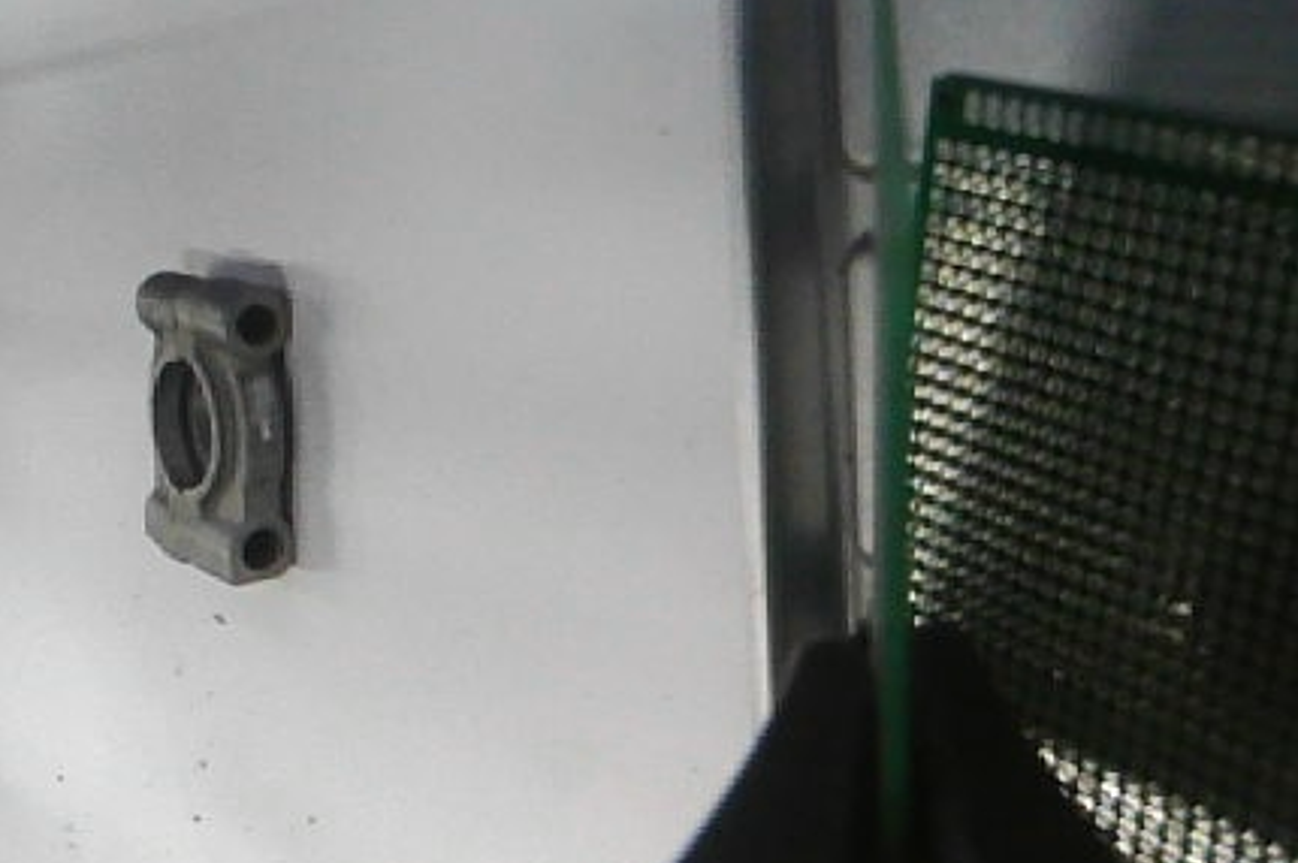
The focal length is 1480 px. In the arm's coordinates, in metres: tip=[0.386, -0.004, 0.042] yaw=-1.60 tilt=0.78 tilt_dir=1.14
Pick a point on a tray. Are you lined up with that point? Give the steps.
Tray: at (777, 197)
Spot straight below the gripper: (1146, 649)
Offset right in the image ≈ -0.044 m
Offset up in the image ≈ 0.045 m
Image right, in the arm's axes = (cos(yaw), sin(yaw)) = (cos(-1.60), sin(-1.60)) = (-0.029, -1.000)
Image up, in the arm's axes = (-sin(yaw), cos(yaw)) = (1.000, -0.029)
Move = offset right × image right + offset up × image up = -0.044 × (-0.029, -1.000) + 0.045 × (1.000, -0.029) = (0.046, 0.043) m
Target = tip + move = (0.386, -0.004) + (0.046, 0.043) = (0.432, 0.039) m
Length of the move = √(0.046² + 0.043²) = 0.063 m
Lined up (within 0.02 m)? 0.063 ≥ 0.02, so no
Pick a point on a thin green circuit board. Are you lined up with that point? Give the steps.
Thin green circuit board: at (904, 324)
Spot straight below the gripper: (1146, 649)
Offset right in the image ≈ -0.015 m
Offset up in the image ≈ 0.032 m
Image right, in the arm's axes = (cos(yaw), sin(yaw)) = (cos(-1.60), sin(-1.60)) = (-0.029, -1.000)
Image up, in the arm's axes = (-sin(yaw), cos(yaw)) = (1.000, -0.029)
Move = offset right × image right + offset up × image up = -0.015 × (-0.029, -1.000) + 0.032 × (1.000, -0.029) = (0.032, 0.014) m
Target = tip + move = (0.386, -0.004) + (0.032, 0.014) = (0.418, 0.010) m
Length of the move = √(0.032² + 0.014²) = 0.035 m
Lined up (within 0.02 m)? 0.035 ≥ 0.02, so no
